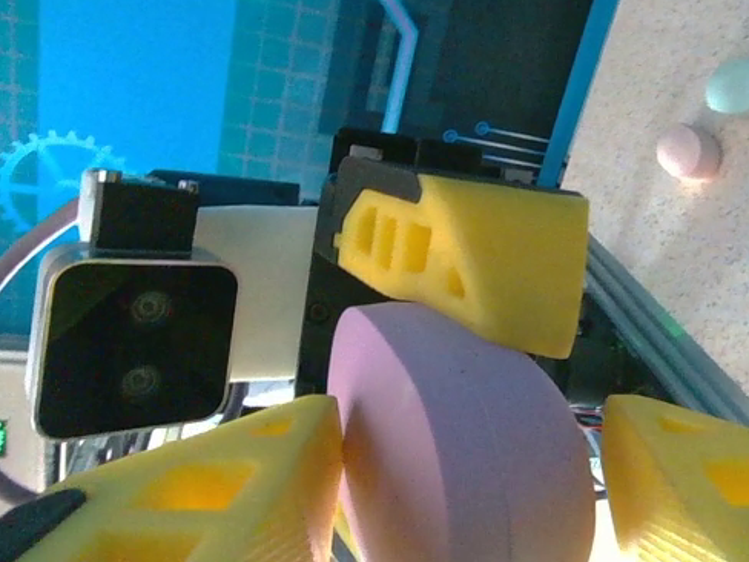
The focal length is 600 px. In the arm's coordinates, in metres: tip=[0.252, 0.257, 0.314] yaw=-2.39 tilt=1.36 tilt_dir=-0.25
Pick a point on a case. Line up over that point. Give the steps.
Case: at (461, 442)
Where the gripper would land: (471, 424)
Offset right in the image ≈ 0.017 m
Offset up in the image ≈ -0.005 m
Image right, in the arm's axes = (cos(yaw), sin(yaw)) = (cos(-2.39), sin(-2.39)) = (-0.731, -0.683)
Image up, in the arm's axes = (-sin(yaw), cos(yaw)) = (0.683, -0.731)
Move = offset right · image right + offset up · image up = 0.017 · (-0.731, -0.683) + (-0.005) · (0.683, -0.731) = (-0.016, -0.008) m
Goal = tip + move = (0.252, 0.257) + (-0.016, -0.008) = (0.236, 0.249) m
Distance to move = √((-0.016)² + (-0.008)²) = 0.018 m
Already lined up (within 0.02 m)? 0.018 < 0.02, so yes
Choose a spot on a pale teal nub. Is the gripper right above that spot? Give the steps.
Pale teal nub: at (745, 85)
Where the gripper would land: (471, 424)
Offset right in the image ≈ -0.151 m, after correcting for the viewing angle (in raw pixels, the point is right of the landing spot)
Offset up in the image ≈ 0.271 m
Image right, in the arm's axes = (cos(yaw), sin(yaw)) = (cos(-2.39), sin(-2.39)) = (-0.731, -0.683)
Image up, in the arm's axes = (-sin(yaw), cos(yaw)) = (0.683, -0.731)
Move = offset right · image right + offset up · image up = -0.151 · (-0.731, -0.683) + 0.271 · (0.683, -0.731) = (0.295, -0.095) m
Goal = tip + move = (0.252, 0.257) + (0.295, -0.095) = (0.547, 0.162) m
Distance to move = √(0.295² + (-0.095)²) = 0.310 m
Lined up (within 0.02 m)? 0.310 ≥ 0.02, so no
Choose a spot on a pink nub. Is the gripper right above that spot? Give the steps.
Pink nub: at (689, 149)
Where the gripper would land: (471, 424)
Offset right in the image ≈ -0.219 m, after correcting for the viewing angle (in raw pixels, the point is right of the landing spot)
Offset up in the image ≈ 0.258 m
Image right, in the arm's axes = (cos(yaw), sin(yaw)) = (cos(-2.39), sin(-2.39)) = (-0.731, -0.683)
Image up, in the arm's axes = (-sin(yaw), cos(yaw)) = (0.683, -0.731)
Move = offset right · image right + offset up · image up = -0.219 · (-0.731, -0.683) + 0.258 · (0.683, -0.731) = (0.336, -0.039) m
Goal = tip + move = (0.252, 0.257) + (0.336, -0.039) = (0.588, 0.218) m
Distance to move = √(0.336² + (-0.039)²) = 0.338 m
Lined up (within 0.02 m)? 0.338 ≥ 0.02, so no
